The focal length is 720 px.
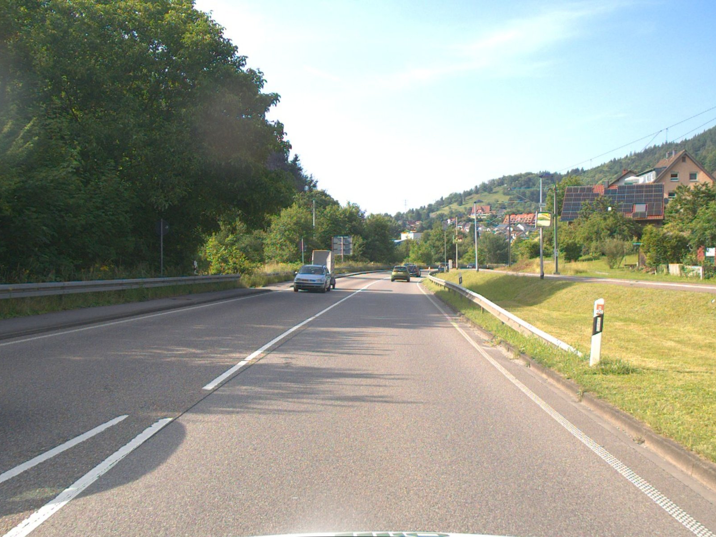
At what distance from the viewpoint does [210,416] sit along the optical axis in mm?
7366

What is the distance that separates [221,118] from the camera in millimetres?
29886

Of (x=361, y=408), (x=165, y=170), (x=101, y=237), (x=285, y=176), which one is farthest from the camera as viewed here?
(x=285, y=176)

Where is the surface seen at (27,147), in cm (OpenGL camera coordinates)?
(-859, 301, -1873)

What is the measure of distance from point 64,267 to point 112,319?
4.94 m

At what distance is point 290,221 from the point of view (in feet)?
244

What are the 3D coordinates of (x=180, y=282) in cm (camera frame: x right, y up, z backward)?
(-707, -54, -2872)

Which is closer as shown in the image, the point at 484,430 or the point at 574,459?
the point at 574,459

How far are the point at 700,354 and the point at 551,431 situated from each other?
25.3 ft

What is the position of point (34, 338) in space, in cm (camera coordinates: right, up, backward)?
(-622, -128, -1386)

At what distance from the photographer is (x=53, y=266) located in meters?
21.8

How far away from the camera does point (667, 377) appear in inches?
368

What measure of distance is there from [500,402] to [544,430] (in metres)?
1.31

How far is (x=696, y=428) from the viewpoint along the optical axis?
652 cm

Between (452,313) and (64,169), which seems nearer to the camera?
(64,169)

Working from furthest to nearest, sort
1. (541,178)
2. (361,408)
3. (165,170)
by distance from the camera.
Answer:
(541,178) > (165,170) > (361,408)

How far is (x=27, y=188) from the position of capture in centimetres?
1980

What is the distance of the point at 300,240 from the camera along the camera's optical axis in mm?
63677

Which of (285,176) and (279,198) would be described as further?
(285,176)

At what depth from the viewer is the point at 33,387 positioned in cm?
867

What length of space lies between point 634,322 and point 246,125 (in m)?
17.7

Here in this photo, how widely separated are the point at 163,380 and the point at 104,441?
3300 mm

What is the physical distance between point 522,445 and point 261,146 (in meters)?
26.9
